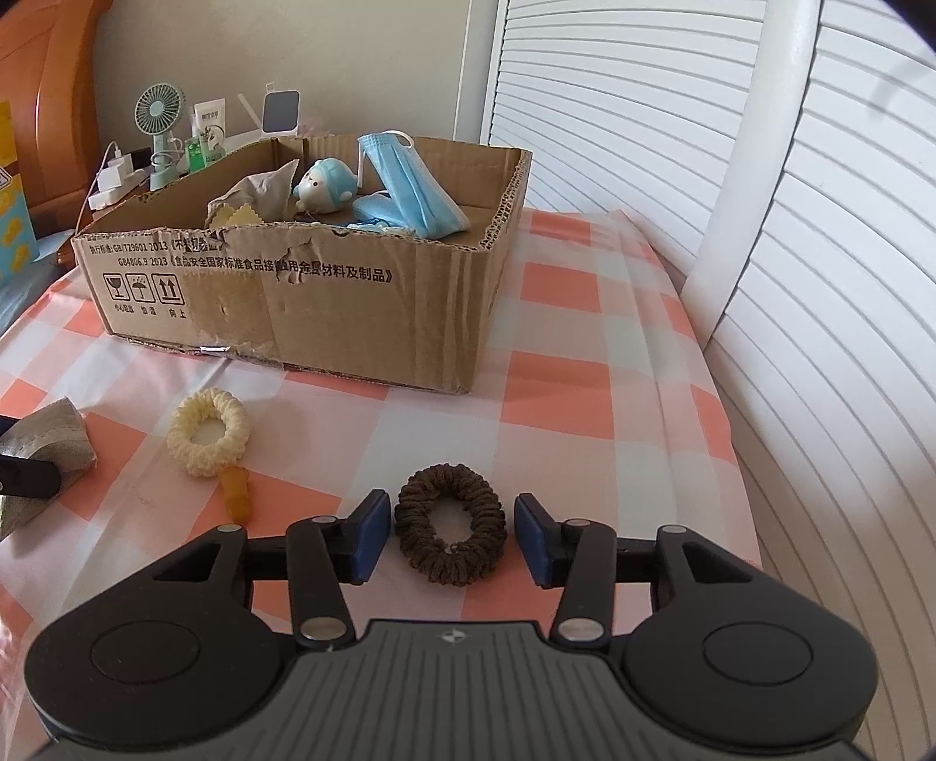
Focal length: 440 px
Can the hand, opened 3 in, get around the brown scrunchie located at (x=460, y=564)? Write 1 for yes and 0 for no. 1
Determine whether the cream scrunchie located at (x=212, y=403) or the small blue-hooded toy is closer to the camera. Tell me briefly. Looks like the cream scrunchie.
